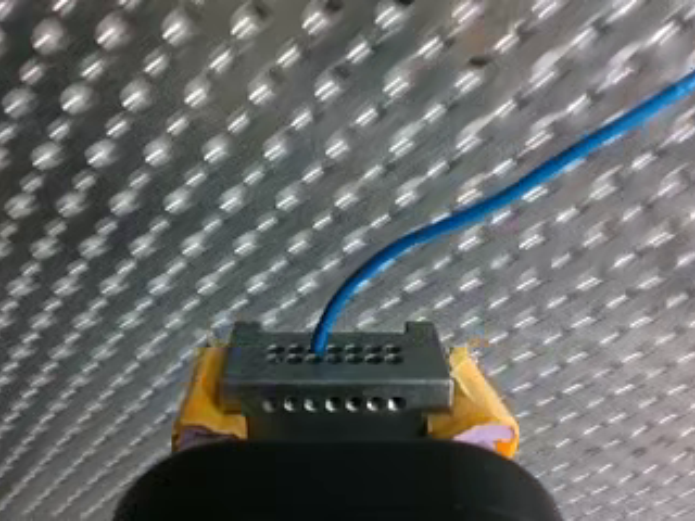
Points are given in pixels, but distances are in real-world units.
| pixel 326,248 ↔ pixel 118,331 distance | 10.4 cm |
| distance from pixel 615,333 to pixel 133,242 | 18.2 cm |
| more distant of pixel 118,331 / pixel 639,263 | pixel 118,331 |
